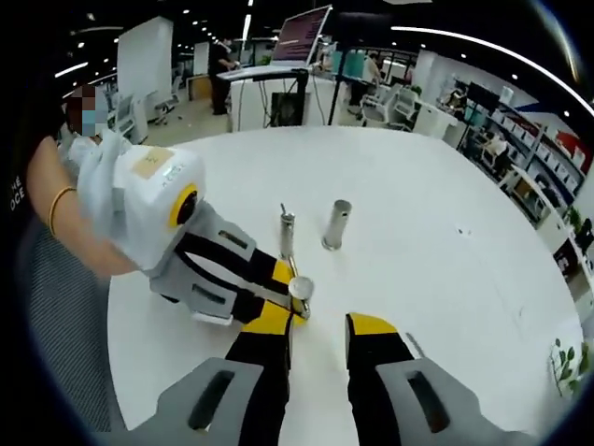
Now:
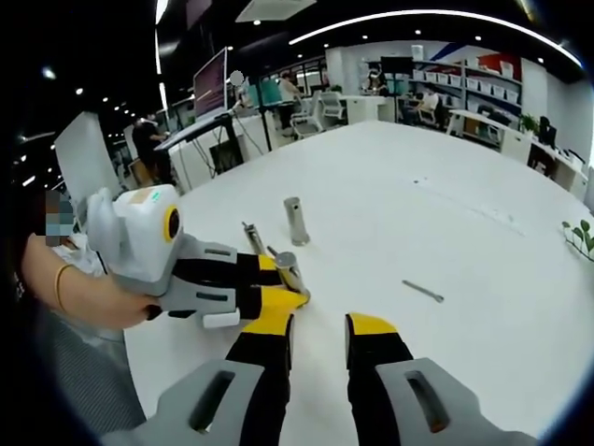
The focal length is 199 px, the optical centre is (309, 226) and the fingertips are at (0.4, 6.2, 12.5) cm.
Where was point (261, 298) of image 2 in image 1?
[262, 309]
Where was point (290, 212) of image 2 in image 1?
[336, 214]
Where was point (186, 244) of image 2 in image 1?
[201, 216]
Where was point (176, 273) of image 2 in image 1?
[179, 251]
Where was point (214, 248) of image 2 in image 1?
[231, 232]
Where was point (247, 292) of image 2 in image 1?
[249, 299]
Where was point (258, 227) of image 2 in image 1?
[295, 219]
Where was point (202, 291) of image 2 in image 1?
[200, 284]
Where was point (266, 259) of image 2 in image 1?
[284, 268]
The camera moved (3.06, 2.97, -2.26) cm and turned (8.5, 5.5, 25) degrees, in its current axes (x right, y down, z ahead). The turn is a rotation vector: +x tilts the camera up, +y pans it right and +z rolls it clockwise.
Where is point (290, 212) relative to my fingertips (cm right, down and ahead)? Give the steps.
Match in image 1: (336, 214)
Lens distortion: small
With the camera's turn undone = (336, 214) rotated by (-8.5, -5.5, -25) degrees = (316, 237)
Disparity in x = 316 - 290 = 26 px
Pixels from centre = 316 - 309 = 7 px
Depth = (focal length · move right - pixels from centre · move ahead) / disparity = (199 · 3.06 - 7 · (-2.26)) / 26 = (608.94 - (-15.82)) / 26 = 624.76 / 26 = 24.0 cm
Right of the camera = (x - centre x) · depth / focal length = (290 - 309) · 24.0 / 199 = -2.3 cm
Down from the camera = (y - centre y) · depth / focal length = (212 - 226) · 24.0 / 199 = -1.7 cm
Offset = (right, down, depth) - fingertips = (-2.3, -1.7, 24.0) - (0.4, 6.2, 12.5) = (-2.7, -7.9, 11.5) cm
Between the fingers? no
